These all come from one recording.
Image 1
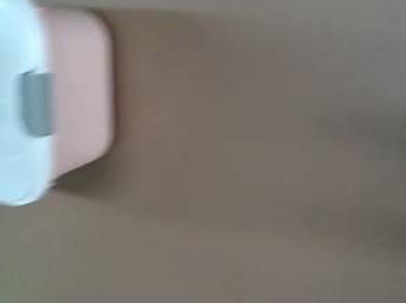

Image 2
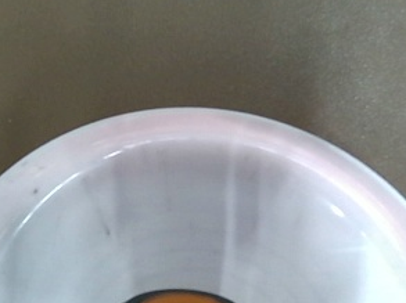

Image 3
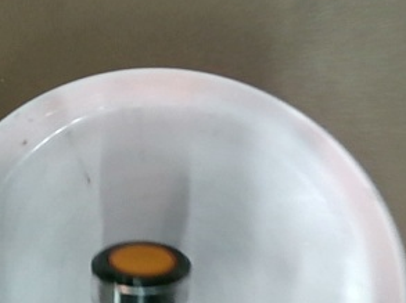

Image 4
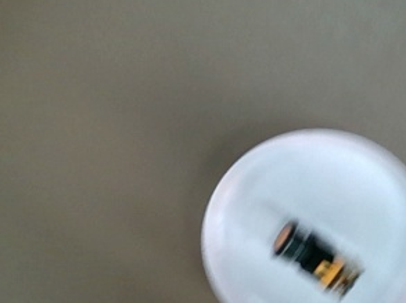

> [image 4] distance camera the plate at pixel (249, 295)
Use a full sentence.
The plate at pixel (249, 295) sits 463 mm from the camera.
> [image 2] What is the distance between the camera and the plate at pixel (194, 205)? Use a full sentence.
The plate at pixel (194, 205) has a depth from the camera of 179 mm.
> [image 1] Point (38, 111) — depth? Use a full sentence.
In camera coordinates, point (38, 111) has a depth of 565 mm.
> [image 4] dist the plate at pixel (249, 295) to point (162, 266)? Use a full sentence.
Going straight from the plate at pixel (249, 295) to point (162, 266) covers 83 mm.
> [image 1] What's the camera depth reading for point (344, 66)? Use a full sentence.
The camera sees point (344, 66) at a depth of 541 mm.
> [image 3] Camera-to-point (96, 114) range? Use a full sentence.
The distance between the lens and point (96, 114) is 198 mm.
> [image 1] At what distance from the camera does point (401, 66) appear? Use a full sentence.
The photo places point (401, 66) at a depth of 512 mm.
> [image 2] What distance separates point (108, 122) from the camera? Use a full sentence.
Looking through the camera, point (108, 122) is about 167 mm away.
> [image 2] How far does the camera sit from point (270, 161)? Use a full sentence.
The range from the camera to point (270, 161) is 171 mm.
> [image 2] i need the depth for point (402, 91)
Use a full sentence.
The photo places point (402, 91) at a depth of 174 mm.
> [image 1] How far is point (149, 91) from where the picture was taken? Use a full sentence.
Point (149, 91) lies at roughly 671 mm from the camera.
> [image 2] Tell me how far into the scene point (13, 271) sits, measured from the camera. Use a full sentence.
Along the camera's viewing axis, point (13, 271) is 187 mm out.
